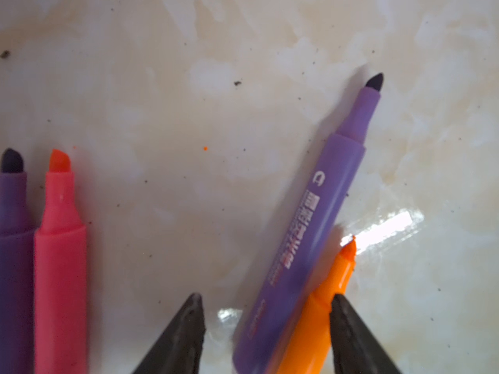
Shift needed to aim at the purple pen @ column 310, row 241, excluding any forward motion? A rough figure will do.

18 mm right and 17 mm up

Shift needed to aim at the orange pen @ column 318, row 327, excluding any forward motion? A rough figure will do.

22 mm right and 13 mm down

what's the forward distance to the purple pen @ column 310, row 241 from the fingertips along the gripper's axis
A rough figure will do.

14 mm

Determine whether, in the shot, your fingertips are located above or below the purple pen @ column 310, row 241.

below

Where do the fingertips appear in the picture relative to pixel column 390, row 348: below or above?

above

